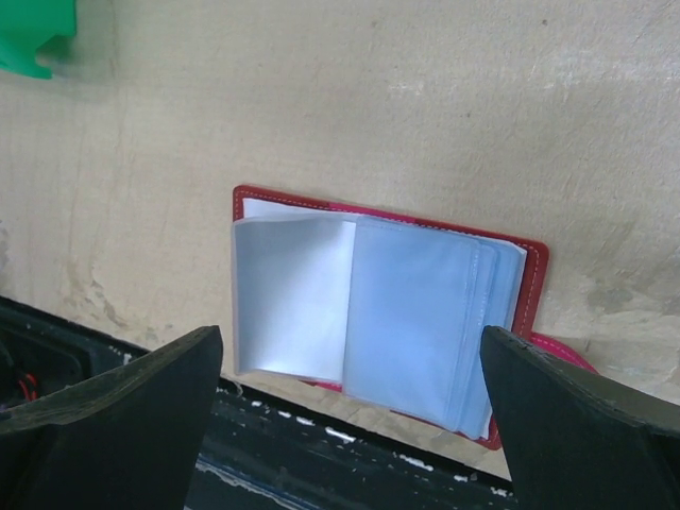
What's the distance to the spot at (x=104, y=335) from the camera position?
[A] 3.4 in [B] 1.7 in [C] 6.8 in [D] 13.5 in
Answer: [D] 13.5 in
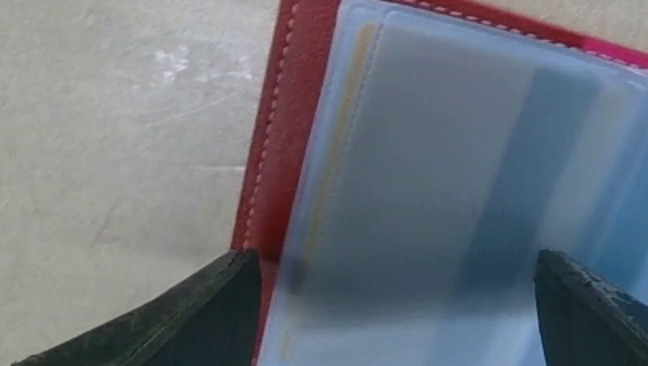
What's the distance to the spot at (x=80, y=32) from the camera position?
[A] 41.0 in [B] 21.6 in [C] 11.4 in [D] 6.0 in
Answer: [D] 6.0 in
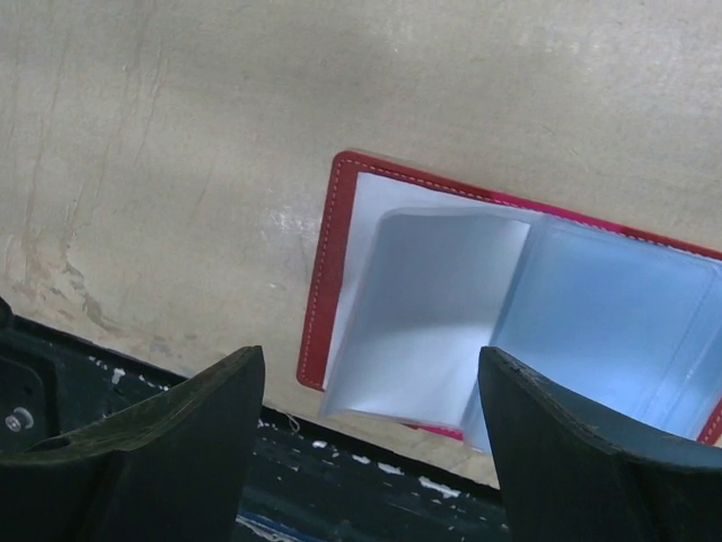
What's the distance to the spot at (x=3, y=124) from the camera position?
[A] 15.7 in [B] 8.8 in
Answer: [B] 8.8 in
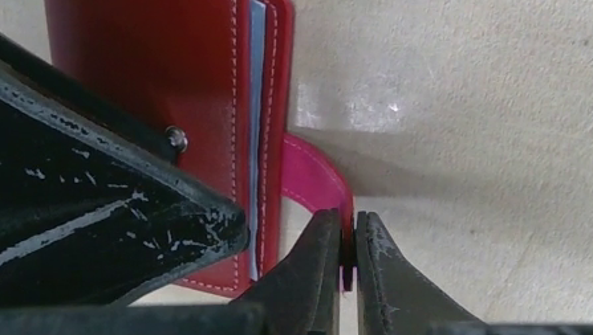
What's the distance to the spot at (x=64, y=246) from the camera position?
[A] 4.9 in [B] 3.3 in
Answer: [A] 4.9 in
